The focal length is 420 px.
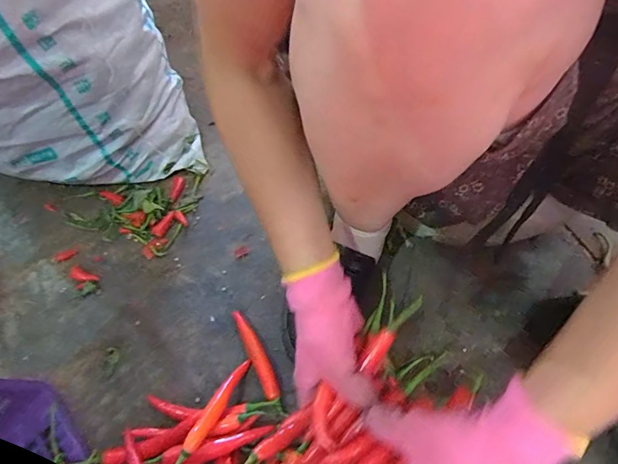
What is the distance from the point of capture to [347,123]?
9.00 inches

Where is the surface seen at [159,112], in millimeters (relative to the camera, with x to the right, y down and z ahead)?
(-231, -184, 631)

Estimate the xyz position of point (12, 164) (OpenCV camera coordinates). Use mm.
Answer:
(-419, -95, 572)

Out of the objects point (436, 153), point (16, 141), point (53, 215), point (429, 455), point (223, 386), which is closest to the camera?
point (436, 153)

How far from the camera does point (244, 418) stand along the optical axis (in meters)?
0.44

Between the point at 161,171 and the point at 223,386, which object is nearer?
the point at 223,386

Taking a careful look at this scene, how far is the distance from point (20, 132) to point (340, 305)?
465 millimetres

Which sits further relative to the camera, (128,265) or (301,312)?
(128,265)

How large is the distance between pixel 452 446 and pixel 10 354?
52.8cm

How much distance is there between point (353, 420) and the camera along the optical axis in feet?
1.25

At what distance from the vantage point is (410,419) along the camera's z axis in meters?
0.33

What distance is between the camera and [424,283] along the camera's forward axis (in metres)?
0.56

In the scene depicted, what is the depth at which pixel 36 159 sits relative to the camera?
56.7cm

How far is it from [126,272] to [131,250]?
0.109 feet

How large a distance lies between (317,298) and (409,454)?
140 mm

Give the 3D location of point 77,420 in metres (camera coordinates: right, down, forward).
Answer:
(-0.265, 0.215, 0.465)

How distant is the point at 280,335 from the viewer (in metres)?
0.52

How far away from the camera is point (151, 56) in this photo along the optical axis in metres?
0.60

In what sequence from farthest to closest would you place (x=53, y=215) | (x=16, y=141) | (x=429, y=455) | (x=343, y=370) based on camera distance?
(x=53, y=215) → (x=16, y=141) → (x=343, y=370) → (x=429, y=455)

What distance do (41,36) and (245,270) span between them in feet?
1.18

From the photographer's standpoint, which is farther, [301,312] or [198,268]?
[198,268]

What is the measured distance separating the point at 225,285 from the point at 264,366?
12.3 centimetres

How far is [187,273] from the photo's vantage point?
1.862 feet
